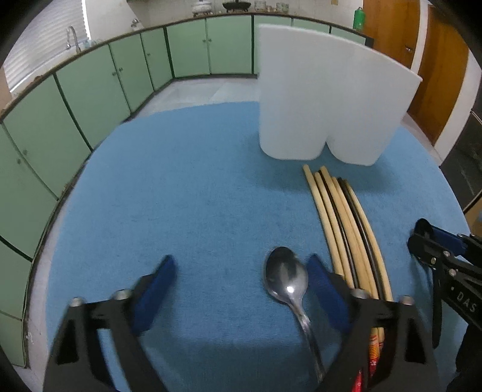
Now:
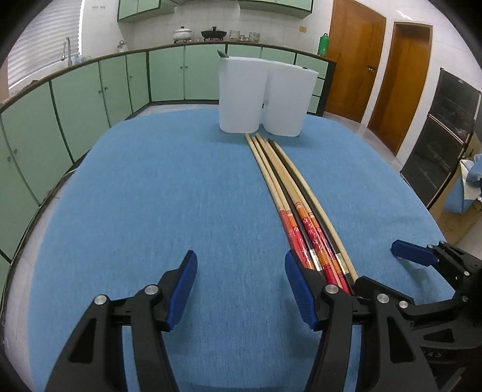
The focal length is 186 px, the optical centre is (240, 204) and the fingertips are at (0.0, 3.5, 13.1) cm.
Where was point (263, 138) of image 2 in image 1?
[332, 177]
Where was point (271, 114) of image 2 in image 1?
[343, 130]
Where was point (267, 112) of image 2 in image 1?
[337, 125]
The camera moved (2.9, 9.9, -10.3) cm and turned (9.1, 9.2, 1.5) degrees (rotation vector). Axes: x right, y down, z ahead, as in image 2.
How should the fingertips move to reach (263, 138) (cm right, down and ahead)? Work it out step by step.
In image 1: (332, 177)
Lens distortion: small
With the camera's turn undone = (332, 177) rotated by (-9.1, -9.2, -1.5) degrees = (296, 206)
Shift in y = 206 - 138 = 68 px
Pixels from centre = 206 - 204 = 2 px
Depth = (focal length · move down - pixels from centre · move ahead) / shift = (186 · 9.9 - 2 · (-10.3)) / 68 = (1841.4 - (-20.6)) / 68 = 1862 / 68 = 27.4 cm
Right of the camera ≈ 3.6 cm
Down from the camera ≈ -10.3 cm
From the fingertips = (right, down, depth) - fingertips = (3.6, -10.3, 27.4) - (0.0, 3.5, 13.1) = (3.6, -13.8, 14.3) cm
Between the fingers? no
